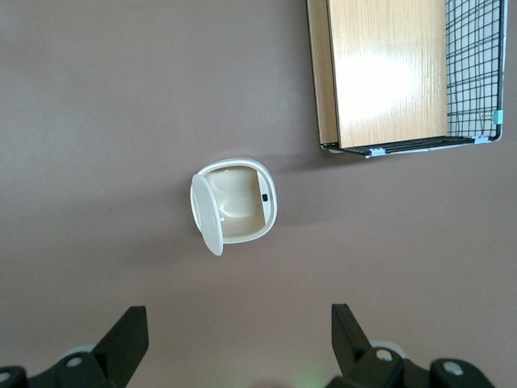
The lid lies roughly 33 centimetres from the fingertips.
